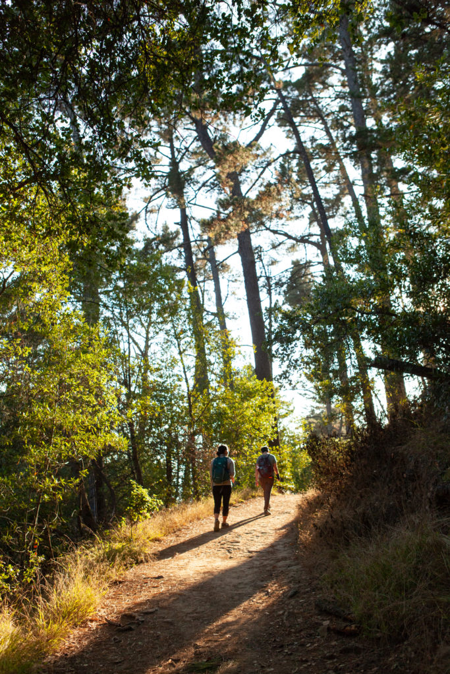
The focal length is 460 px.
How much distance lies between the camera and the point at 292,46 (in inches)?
207

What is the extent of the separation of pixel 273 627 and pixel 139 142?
606 centimetres

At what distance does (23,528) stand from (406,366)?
7.58 m

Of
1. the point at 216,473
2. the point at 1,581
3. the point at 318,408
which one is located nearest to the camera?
the point at 1,581

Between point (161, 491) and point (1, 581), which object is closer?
point (1, 581)

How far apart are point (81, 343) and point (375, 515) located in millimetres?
6105

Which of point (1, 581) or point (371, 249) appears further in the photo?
point (371, 249)

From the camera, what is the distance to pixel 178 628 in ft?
16.8

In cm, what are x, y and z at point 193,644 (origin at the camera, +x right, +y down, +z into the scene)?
(-32, 311, 465)

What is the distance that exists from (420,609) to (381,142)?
13575 millimetres

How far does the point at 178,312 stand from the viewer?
48.2ft

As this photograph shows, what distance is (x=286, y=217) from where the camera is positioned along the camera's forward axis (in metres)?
18.5

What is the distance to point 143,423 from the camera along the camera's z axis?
13523mm

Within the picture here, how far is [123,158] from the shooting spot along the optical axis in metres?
6.16

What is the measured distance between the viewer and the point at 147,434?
1372 centimetres

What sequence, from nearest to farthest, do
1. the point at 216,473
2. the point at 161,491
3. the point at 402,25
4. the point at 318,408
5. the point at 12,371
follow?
the point at 402,25
the point at 12,371
the point at 216,473
the point at 161,491
the point at 318,408

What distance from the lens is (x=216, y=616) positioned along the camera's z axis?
5.33 m

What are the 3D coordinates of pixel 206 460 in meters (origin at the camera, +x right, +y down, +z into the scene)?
(-0.57, 3.82, 14.24)

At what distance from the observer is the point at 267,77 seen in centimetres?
1541

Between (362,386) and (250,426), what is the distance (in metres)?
5.21

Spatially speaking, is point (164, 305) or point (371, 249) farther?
point (164, 305)

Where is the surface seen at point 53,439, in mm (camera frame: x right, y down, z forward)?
(-2894, 1731, 7789)

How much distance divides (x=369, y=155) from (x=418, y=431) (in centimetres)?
1147
